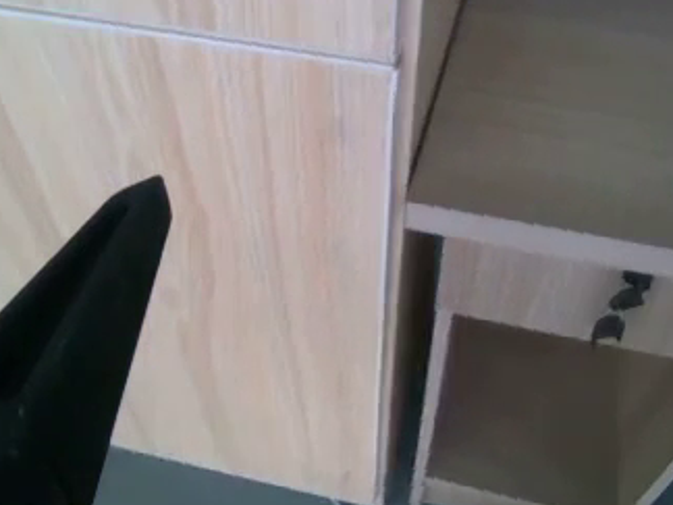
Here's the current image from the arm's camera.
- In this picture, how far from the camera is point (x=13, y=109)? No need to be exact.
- Around 58cm.
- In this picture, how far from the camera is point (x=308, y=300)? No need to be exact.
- Around 65cm.
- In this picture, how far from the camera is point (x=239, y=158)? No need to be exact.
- Around 53cm.
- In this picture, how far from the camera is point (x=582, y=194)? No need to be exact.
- Around 50cm.
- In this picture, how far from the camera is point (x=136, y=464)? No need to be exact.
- Around 112cm.
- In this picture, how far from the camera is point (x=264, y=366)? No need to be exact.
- Around 78cm.
